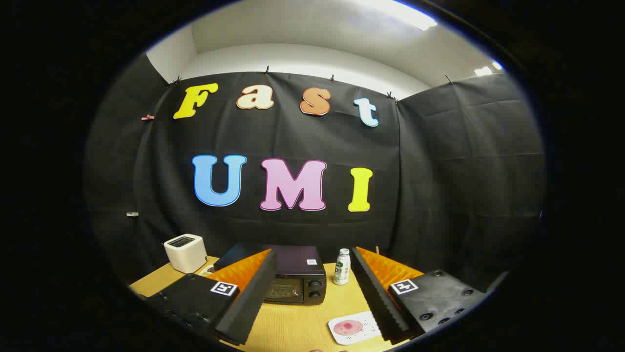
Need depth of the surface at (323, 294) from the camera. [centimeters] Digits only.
37.9
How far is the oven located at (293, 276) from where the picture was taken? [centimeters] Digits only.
36.7
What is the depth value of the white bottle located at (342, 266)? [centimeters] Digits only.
54.8
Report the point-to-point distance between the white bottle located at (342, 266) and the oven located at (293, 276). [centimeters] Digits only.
26.1
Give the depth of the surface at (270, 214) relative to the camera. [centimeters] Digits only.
84.5
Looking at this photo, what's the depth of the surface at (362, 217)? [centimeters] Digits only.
100.0
